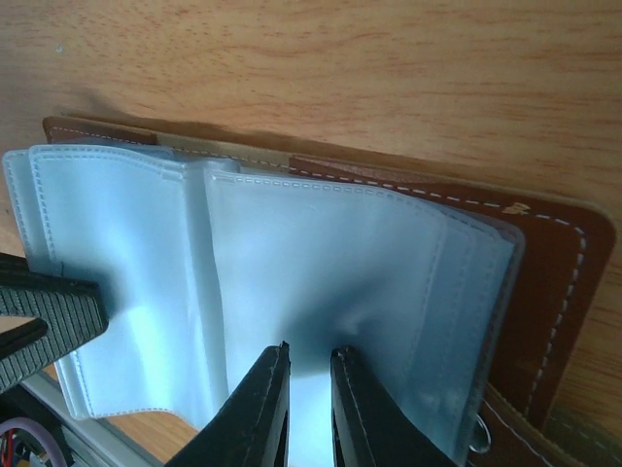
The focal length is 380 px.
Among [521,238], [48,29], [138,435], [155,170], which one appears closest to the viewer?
[521,238]

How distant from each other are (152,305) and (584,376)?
0.11 meters

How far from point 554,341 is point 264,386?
5.3 centimetres

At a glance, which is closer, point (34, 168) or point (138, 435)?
point (34, 168)

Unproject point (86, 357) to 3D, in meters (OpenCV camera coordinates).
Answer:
(-0.076, 0.043, 0.130)

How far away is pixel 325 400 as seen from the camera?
9.4cm

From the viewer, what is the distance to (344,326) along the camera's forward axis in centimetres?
8.4

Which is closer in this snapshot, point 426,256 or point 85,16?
point 426,256

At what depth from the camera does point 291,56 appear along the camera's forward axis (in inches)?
3.01

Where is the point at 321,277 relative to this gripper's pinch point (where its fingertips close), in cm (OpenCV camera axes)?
(0.2, -2.4, -1.2)

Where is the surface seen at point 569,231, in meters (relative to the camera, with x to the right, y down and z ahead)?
(0.042, 0.000, 0.060)

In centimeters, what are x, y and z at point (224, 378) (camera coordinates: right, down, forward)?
(-2.5, 4.5, 11.7)

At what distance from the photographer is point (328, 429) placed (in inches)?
3.81

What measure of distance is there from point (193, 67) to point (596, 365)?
0.338ft

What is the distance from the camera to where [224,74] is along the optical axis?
0.284 feet

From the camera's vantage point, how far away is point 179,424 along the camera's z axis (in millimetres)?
171

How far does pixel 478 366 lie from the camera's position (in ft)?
0.22

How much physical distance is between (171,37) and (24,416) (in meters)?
0.32

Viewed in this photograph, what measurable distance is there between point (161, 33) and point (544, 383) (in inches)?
4.45

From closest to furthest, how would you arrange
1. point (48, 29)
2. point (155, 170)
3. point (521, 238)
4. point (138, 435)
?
point (521, 238)
point (155, 170)
point (48, 29)
point (138, 435)

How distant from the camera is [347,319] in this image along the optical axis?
0.08 metres

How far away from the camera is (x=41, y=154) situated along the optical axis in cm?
10.8

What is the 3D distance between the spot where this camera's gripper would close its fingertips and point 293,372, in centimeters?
0.5

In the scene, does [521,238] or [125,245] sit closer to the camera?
[521,238]

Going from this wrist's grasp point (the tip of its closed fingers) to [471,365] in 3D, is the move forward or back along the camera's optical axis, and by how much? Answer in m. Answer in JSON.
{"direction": "back", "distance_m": 0.027}

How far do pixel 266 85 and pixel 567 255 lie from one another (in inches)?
2.57

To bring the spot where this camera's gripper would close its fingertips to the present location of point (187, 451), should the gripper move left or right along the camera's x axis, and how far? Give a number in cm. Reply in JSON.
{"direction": "left", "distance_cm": 1.8}
